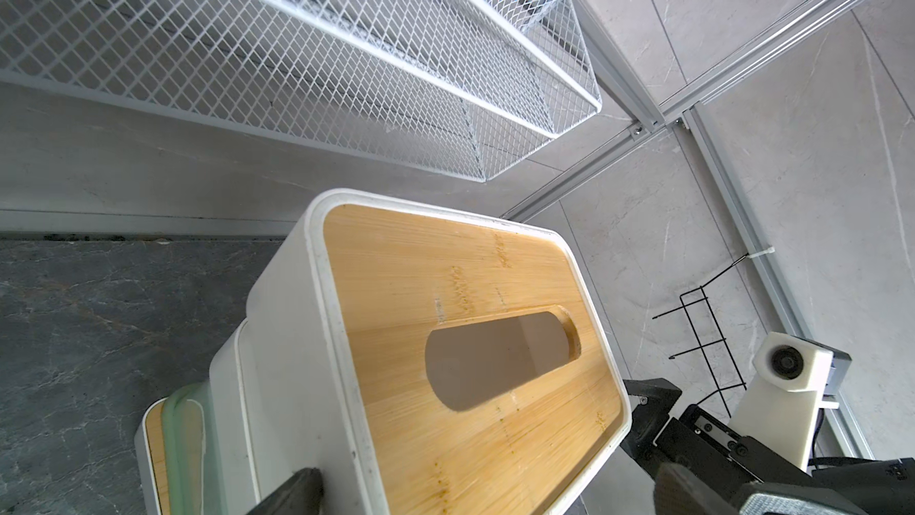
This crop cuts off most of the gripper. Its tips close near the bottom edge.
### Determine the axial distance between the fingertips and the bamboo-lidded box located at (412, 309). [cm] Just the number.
4.1

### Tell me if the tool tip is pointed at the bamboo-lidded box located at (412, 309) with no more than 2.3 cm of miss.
no

